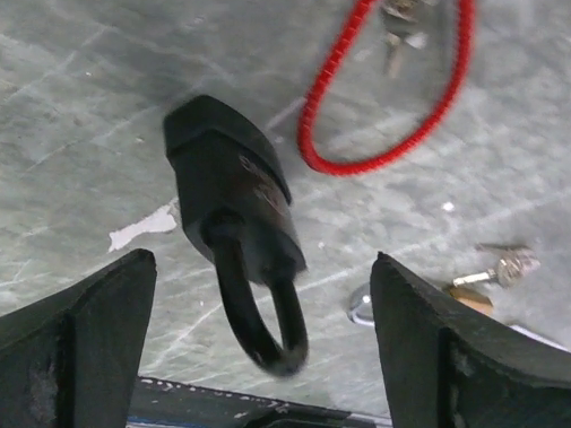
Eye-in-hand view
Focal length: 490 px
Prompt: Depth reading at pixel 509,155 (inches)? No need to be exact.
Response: 9 inches.

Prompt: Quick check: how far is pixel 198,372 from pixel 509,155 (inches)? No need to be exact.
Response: 10 inches.

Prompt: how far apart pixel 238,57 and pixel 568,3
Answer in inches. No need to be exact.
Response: 5 inches.

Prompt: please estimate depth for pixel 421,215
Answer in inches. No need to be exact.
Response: 10 inches.

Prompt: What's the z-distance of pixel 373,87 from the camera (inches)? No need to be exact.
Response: 7 inches.

